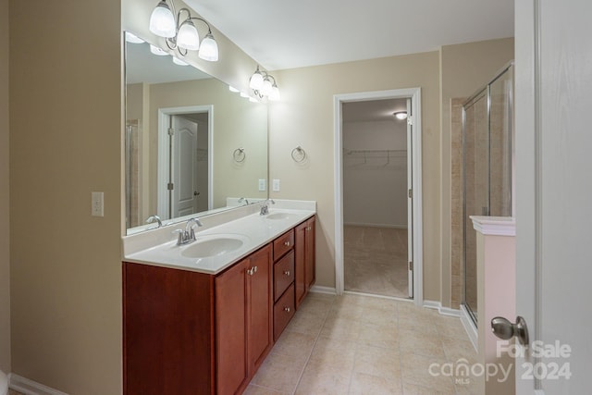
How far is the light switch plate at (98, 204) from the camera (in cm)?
140.6
